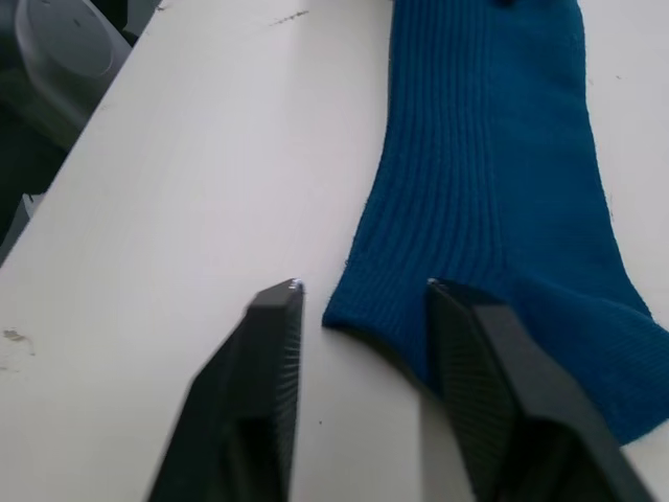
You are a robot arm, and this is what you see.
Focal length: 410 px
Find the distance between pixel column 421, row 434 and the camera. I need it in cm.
8.9 centimeters.
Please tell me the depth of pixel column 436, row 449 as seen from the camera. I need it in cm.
8.9 centimeters.
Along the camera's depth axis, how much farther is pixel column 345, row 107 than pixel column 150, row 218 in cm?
2.4 centimeters.
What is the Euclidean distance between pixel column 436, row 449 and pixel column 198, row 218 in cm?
7.8 centimeters.
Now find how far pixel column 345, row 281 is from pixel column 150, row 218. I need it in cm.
5.1 centimeters.
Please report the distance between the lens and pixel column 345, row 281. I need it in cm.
10.1 centimeters.
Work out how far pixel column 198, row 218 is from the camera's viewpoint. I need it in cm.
10.3 centimeters.
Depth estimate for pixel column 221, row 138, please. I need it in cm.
11.5 centimeters.
